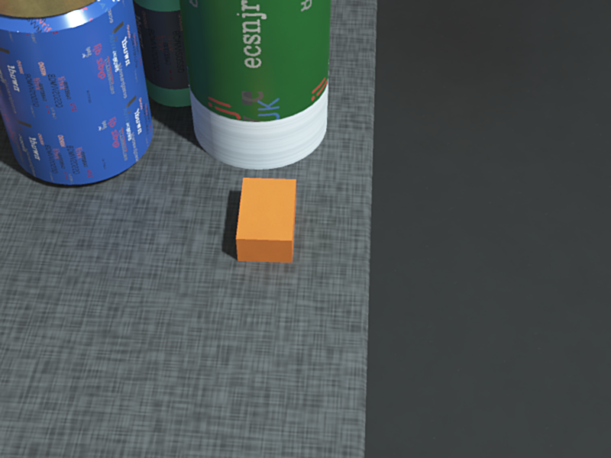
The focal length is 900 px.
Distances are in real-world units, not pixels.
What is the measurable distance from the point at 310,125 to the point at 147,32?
11.8 centimetres

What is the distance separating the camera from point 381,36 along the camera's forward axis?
69.50 inches

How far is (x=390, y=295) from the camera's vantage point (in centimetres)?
134.6

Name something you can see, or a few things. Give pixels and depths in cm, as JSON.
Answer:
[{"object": "block", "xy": [266, 220], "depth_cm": 51.6}]

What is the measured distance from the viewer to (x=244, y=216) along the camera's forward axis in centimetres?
51.8

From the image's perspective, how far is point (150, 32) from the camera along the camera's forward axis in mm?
568

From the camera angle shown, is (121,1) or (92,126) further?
(92,126)

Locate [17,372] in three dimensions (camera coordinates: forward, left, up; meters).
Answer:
(0.471, 0.150, -0.075)

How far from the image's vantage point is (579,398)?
4.042ft

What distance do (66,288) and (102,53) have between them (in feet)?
0.434

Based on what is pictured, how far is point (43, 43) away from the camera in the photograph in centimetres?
47.3

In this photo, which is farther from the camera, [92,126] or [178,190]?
[178,190]

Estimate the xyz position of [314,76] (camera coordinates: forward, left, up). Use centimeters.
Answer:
(53.6, -0.5, 9.0)

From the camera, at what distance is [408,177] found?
150.9 cm

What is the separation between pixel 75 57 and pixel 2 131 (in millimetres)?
134

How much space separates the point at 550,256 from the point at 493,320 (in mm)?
160

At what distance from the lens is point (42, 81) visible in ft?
1.615

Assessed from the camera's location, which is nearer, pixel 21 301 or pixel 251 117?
pixel 21 301
